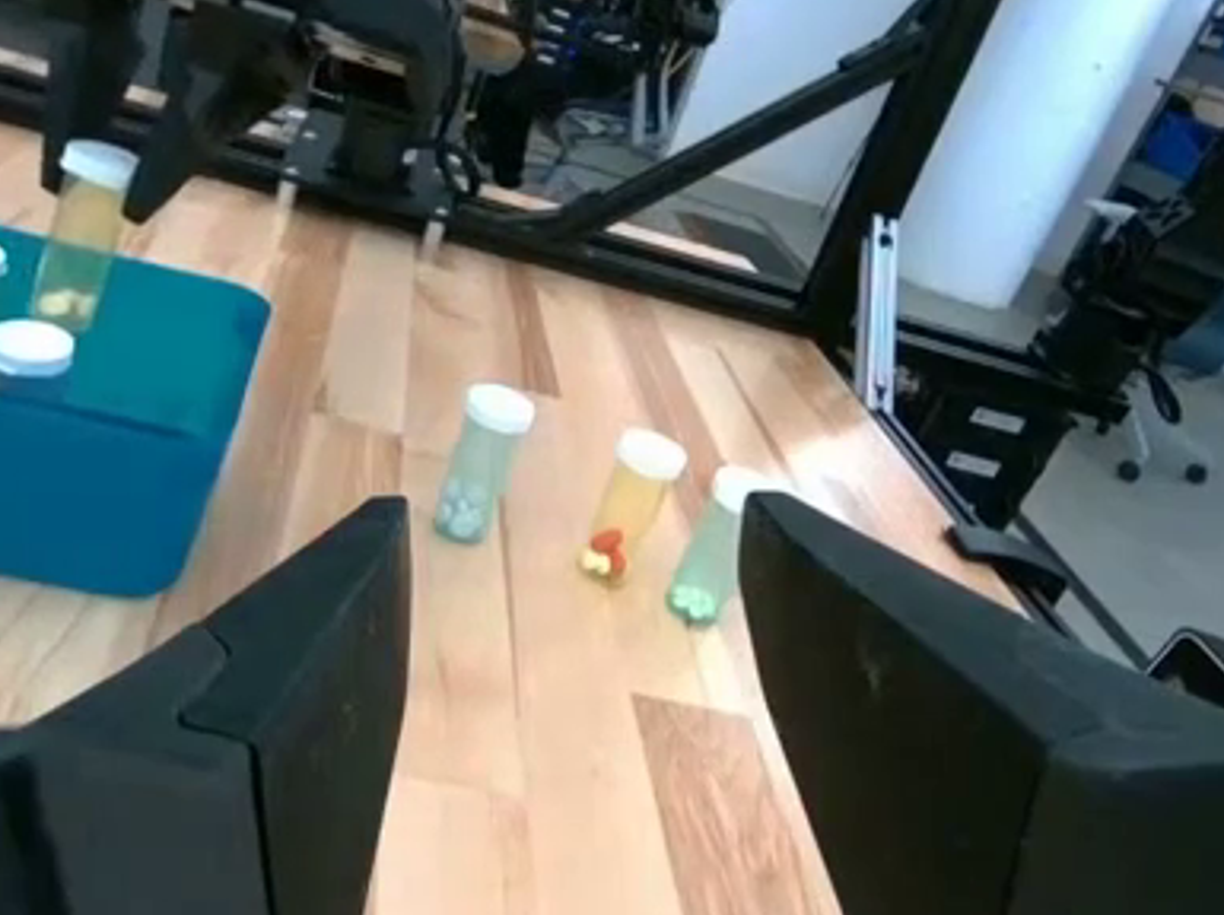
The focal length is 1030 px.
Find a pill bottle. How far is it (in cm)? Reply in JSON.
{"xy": [646, 452], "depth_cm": 41.0}
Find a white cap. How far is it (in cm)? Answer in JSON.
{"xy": [30, 347], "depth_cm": 33.5}
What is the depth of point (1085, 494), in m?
2.89
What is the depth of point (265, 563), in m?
0.38
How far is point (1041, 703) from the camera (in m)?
0.06
